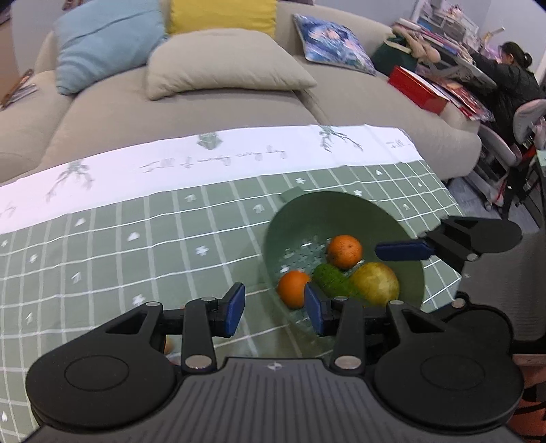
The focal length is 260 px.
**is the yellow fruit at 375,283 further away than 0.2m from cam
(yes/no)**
yes

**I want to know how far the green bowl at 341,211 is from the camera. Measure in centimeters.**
33.4cm

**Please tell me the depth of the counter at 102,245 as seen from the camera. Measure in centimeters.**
30.1cm

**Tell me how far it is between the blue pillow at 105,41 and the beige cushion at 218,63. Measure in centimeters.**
48.8cm

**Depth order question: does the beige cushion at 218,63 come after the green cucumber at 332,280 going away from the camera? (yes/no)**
yes

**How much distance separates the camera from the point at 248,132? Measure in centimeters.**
50.6cm

